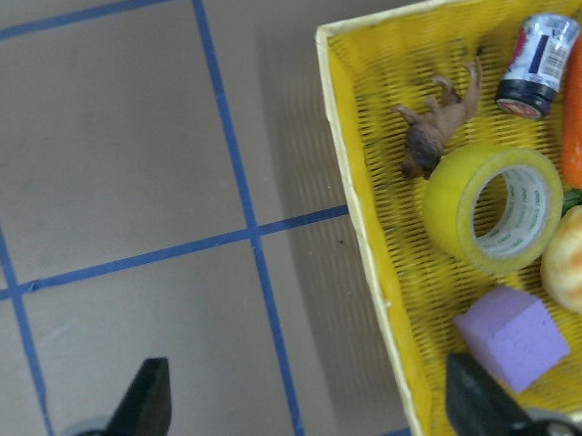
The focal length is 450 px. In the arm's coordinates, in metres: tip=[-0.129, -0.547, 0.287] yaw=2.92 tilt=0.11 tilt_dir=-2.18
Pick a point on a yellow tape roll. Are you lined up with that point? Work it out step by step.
Yellow tape roll: pixel (517, 239)
Spot straight below the gripper: (272, 257)
Gap right in the image ~ 0.223 m
Gap up in the image ~ 0.016 m
Image right, in the arm's axes = (cos(yaw), sin(yaw)) = (cos(2.92), sin(2.92)) = (-0.976, 0.220)
Image up, in the arm's axes = (-sin(yaw), cos(yaw)) = (-0.220, -0.976)
Move = gap right * image right + gap up * image up = 0.223 * (-0.976, 0.220) + 0.016 * (-0.220, -0.976) = (-0.221, 0.033) m
Target = tip + move = (-0.129, -0.547) + (-0.221, 0.033) = (-0.350, -0.514) m
Length of the move = sqrt((-0.221)**2 + 0.033**2) = 0.223 m
Lined up (within 0.02 m)? 0.223 >= 0.02, so no
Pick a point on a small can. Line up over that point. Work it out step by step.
Small can: pixel (528, 88)
Spot straight below the gripper: (272, 257)
Gap right in the image ~ 0.226 m
Gap up in the image ~ 0.151 m
Image right, in the arm's axes = (cos(yaw), sin(yaw)) = (cos(2.92), sin(2.92)) = (-0.976, 0.220)
Image up, in the arm's axes = (-sin(yaw), cos(yaw)) = (-0.220, -0.976)
Move = gap right * image right + gap up * image up = 0.226 * (-0.976, 0.220) + 0.151 * (-0.220, -0.976) = (-0.254, -0.098) m
Target = tip + move = (-0.129, -0.547) + (-0.254, -0.098) = (-0.383, -0.645) m
Length of the move = sqrt((-0.254)**2 + (-0.098)**2) = 0.272 m
Lined up before moving (within 0.02 m)? 0.272 >= 0.02, so no
